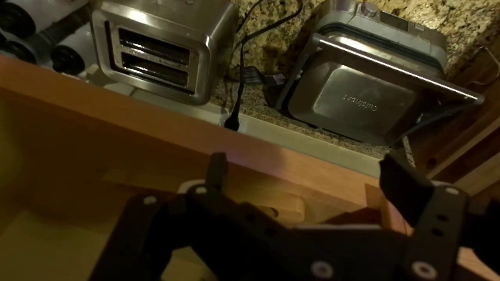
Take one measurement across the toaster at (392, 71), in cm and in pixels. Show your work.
Physical size ~ 27.7 cm
Endpoints: (363, 141), (414, 22)
Apparent size = sqrt((414 - 363)**2 + (141 - 22)**2) = 129 px
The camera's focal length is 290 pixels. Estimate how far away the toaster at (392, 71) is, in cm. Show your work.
Depth = focal length * physical size / apparent size = 290 * 27.7 / 129 = 62.3 cm
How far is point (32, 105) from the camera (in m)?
0.264
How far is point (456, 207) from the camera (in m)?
0.100
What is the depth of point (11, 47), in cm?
58.9
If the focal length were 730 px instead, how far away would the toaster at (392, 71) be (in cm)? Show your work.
Depth = focal length * physical size / apparent size = 730 * 27.7 / 129 = 156.8 cm
